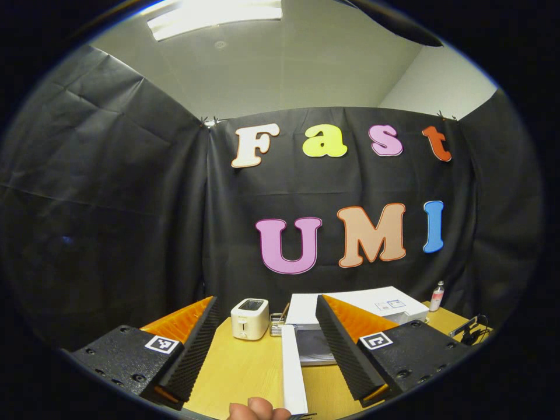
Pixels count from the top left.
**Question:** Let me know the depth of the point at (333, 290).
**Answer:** 76.8 cm

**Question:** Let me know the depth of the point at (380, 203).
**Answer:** 80.4 cm

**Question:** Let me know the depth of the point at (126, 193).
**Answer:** 49.0 cm

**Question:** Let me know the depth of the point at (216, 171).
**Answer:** 103.9 cm

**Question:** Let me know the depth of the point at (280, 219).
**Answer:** 88.3 cm

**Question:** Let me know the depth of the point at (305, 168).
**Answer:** 92.5 cm

